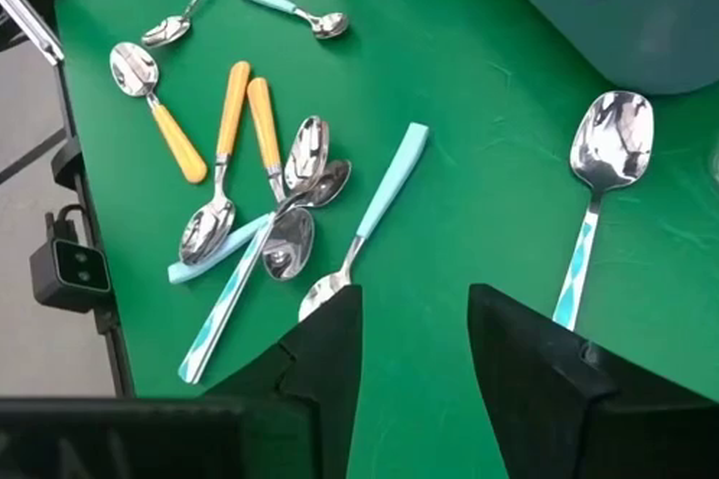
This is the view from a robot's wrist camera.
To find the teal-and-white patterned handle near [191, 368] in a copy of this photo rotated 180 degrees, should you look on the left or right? right
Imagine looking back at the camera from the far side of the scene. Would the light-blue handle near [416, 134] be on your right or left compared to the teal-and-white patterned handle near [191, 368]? left
